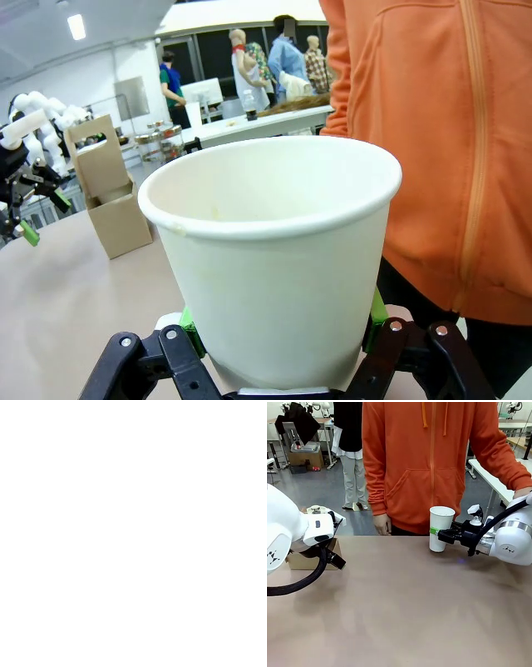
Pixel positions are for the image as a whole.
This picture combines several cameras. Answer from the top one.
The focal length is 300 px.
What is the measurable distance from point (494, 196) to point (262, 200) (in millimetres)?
178

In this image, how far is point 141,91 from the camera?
5634 mm

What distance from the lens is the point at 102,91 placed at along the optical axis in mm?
5257

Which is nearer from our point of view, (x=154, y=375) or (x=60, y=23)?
(x=154, y=375)

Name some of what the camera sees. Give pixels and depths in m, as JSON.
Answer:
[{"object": "cup", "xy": [274, 251], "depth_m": 0.068}]

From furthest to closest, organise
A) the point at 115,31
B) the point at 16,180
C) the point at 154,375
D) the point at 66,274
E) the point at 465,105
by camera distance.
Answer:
1. the point at 115,31
2. the point at 66,274
3. the point at 16,180
4. the point at 465,105
5. the point at 154,375

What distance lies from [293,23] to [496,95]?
2.99 meters

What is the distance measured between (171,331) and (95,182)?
486 mm

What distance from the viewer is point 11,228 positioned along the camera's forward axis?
0.31 meters

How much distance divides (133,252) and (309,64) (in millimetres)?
4471

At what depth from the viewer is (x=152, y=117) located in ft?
19.33

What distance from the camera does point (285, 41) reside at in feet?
8.22

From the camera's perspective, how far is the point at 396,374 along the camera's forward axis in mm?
194

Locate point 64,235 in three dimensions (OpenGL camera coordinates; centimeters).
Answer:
(-47.2, -6.2, -59.6)

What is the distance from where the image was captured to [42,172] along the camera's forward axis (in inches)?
15.79

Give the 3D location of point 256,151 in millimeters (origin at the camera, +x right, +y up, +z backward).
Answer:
(-5, 26, -137)

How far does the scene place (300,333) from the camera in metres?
0.08

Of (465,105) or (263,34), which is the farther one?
(263,34)
